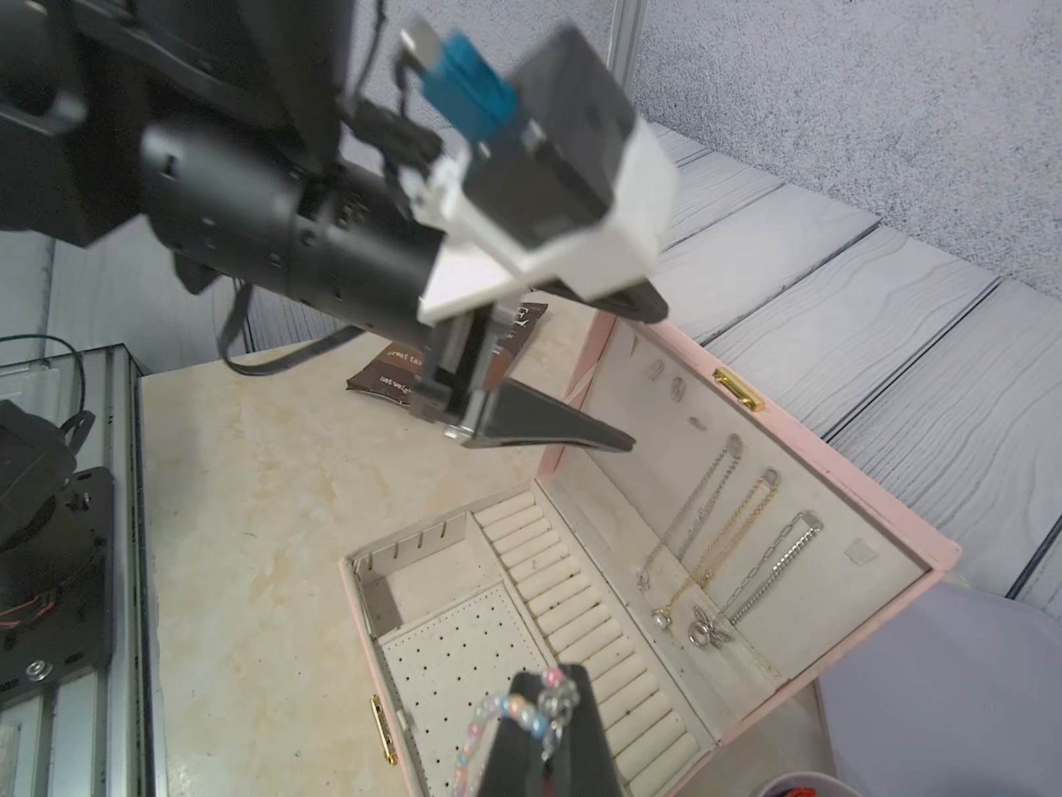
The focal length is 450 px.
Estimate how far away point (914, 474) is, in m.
0.494
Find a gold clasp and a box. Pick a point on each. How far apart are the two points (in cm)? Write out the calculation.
Gold clasp: pixel (723, 374), depth ≈ 25.8 cm
Box: pixel (493, 590), depth ≈ 33.3 cm
Gap across the image ≈ 20.0 cm
Depth gap = 33.3 - 25.8 = 7.5 cm
Total distance = √(gap across the image² + depth gap²) = √(20.0² + 7.5²) = 21.4 cm
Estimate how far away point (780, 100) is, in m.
0.517
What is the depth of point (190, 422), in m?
0.496
